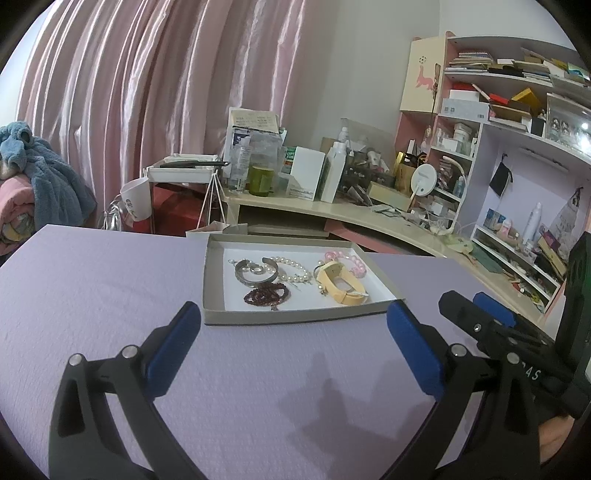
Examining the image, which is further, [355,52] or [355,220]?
[355,52]

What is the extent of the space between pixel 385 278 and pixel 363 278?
44 mm

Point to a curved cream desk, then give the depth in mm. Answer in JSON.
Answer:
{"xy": [332, 214], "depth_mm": 773}

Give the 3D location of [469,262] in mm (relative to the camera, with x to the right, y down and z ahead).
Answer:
(653, 78, 659)

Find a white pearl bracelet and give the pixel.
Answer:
(296,271)

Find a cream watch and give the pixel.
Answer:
(340,283)

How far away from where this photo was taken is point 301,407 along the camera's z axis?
6.81 inches

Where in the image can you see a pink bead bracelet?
(351, 260)

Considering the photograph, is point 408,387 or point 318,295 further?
point 318,295

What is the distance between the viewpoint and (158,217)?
0.622 m

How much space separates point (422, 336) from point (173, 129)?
1.088m

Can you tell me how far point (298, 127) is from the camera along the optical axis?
1024mm

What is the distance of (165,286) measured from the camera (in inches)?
10.88

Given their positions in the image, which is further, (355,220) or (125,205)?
(355,220)

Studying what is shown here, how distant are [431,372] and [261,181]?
2.386 feet

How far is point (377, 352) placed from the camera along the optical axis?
0.250 m

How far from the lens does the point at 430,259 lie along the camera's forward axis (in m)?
0.559

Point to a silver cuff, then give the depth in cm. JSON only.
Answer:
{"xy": [255, 273], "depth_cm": 35.2}

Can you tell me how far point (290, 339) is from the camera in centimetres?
25.1

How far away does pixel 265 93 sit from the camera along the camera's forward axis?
890 mm

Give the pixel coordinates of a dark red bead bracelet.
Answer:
(266,294)

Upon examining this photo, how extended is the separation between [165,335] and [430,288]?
0.491m

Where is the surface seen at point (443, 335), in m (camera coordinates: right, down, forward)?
(0.243, 0.153, 0.289)
